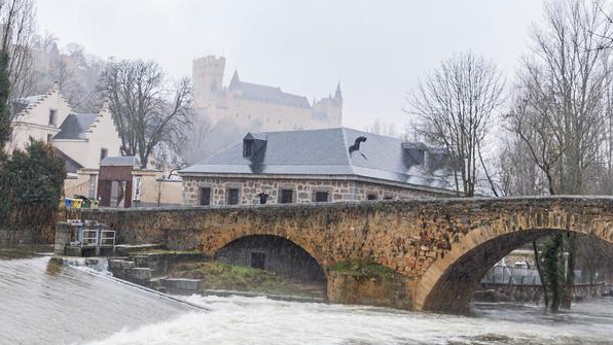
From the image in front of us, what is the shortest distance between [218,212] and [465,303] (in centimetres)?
801

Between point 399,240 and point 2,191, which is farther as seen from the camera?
point 2,191

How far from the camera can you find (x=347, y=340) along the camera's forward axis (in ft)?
47.3

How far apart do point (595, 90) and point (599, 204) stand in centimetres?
987

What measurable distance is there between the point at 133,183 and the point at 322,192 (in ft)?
34.9

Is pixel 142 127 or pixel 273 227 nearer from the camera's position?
pixel 273 227

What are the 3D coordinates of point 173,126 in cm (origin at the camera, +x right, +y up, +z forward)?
(-912, 316, 4969)

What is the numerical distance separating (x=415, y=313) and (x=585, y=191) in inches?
505

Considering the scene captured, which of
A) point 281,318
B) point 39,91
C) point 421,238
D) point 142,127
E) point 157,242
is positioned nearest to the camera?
point 281,318

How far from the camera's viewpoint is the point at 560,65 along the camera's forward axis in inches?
1051

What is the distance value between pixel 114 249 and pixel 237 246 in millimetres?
5167

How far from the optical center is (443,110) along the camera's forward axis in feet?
95.6

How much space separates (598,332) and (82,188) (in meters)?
28.7

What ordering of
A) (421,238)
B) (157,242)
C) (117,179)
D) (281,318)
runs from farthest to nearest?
(117,179), (157,242), (421,238), (281,318)

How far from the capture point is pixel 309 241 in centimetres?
2220

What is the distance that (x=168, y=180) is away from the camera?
3876 centimetres

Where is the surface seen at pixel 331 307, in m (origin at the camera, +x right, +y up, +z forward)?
(0.63, -3.60, 20.02)

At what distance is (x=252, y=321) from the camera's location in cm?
1577

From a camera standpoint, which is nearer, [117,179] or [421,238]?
[421,238]

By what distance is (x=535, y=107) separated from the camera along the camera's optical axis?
90.1ft

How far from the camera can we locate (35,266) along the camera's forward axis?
1684cm

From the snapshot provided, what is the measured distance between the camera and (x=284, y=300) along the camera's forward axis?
20719 mm

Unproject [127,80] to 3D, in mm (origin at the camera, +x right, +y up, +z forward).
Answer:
(-11806, 6022, 47398)
